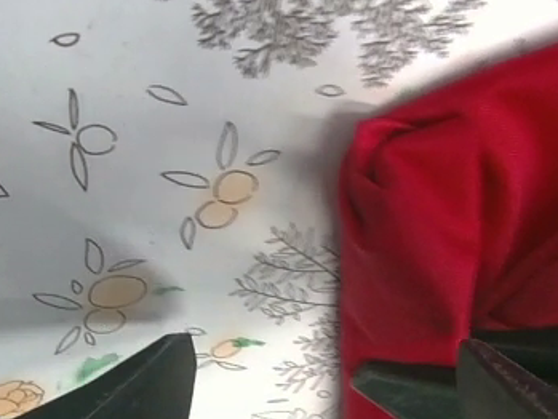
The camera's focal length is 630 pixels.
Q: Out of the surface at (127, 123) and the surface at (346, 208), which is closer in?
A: The surface at (127, 123)
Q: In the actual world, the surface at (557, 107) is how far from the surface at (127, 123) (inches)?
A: 3.9 inches
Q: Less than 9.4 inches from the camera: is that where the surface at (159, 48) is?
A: Yes
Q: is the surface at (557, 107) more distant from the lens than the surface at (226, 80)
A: Yes
